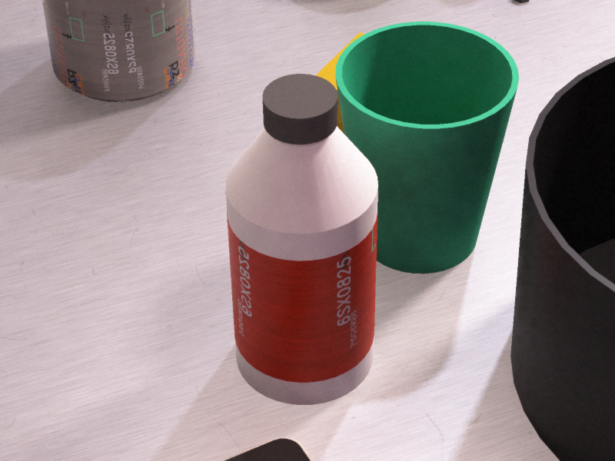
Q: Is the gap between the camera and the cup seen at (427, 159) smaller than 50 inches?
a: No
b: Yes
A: b
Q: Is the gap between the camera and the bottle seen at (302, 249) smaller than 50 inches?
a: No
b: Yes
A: b
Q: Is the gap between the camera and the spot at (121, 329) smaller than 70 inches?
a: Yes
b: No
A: a
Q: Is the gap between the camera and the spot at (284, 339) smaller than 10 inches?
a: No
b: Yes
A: a
